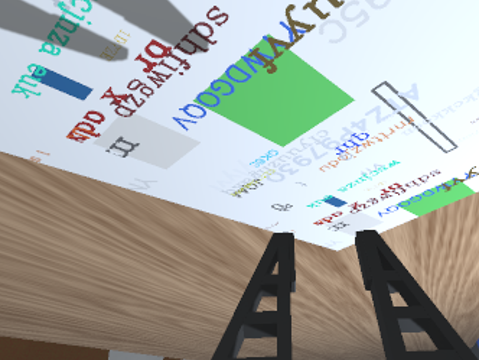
my fingertips and point (191, 282), less than 20 inches apart? Yes or no? yes
how far is point (35, 239) in front of gripper along the direction its pointing
[inches] Leave out the unit. 3.6
Lateral offset, tool tip to point (35, 239)? [inches] 6.6 to the left
